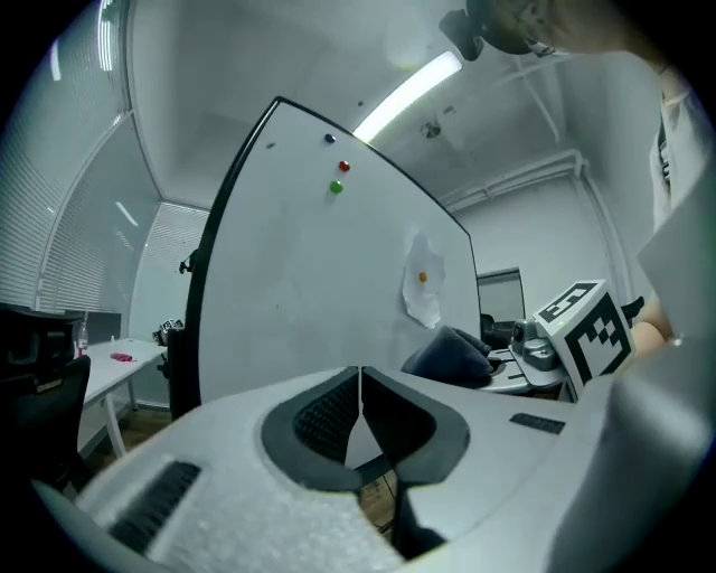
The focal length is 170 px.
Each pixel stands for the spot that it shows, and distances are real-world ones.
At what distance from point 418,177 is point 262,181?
3.295 metres

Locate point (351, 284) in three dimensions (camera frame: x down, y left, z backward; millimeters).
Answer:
(-5, 13, -340)

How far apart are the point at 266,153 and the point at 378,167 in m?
0.345

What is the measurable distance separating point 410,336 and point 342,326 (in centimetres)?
21.1

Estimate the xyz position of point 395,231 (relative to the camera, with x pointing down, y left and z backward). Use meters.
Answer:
(-0.159, -0.106, -0.460)

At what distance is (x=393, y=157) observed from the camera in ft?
7.724

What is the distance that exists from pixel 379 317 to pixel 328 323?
0.128 m

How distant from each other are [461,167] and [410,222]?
2853 millimetres

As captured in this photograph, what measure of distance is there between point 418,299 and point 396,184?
39.1cm

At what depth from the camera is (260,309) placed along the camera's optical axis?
0.231 metres

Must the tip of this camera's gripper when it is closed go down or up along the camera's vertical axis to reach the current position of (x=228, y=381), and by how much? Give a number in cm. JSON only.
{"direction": "down", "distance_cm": 7.9}

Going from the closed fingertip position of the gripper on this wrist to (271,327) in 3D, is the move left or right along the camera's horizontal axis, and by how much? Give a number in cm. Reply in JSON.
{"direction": "left", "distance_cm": 14.0}

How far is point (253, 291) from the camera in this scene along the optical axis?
228 mm

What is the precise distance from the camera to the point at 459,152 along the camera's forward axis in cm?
193.4

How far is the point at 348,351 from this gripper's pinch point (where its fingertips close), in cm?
21.7

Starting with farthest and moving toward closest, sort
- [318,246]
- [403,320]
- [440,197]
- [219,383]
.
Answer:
[440,197], [403,320], [318,246], [219,383]

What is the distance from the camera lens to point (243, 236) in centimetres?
22.7

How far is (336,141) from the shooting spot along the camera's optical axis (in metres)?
0.378

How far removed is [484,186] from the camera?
67.02 inches

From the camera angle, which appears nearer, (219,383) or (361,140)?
(219,383)

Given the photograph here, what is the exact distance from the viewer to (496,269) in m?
1.897

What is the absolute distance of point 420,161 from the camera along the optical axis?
2369mm

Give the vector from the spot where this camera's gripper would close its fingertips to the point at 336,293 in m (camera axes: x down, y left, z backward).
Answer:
(-0.041, 0.049, -0.205)

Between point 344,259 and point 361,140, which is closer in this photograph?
point 344,259

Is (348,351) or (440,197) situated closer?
(348,351)

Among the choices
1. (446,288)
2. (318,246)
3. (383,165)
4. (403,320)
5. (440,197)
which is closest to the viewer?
(318,246)

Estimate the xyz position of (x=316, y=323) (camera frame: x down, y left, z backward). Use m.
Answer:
(0.063, 0.072, -0.282)
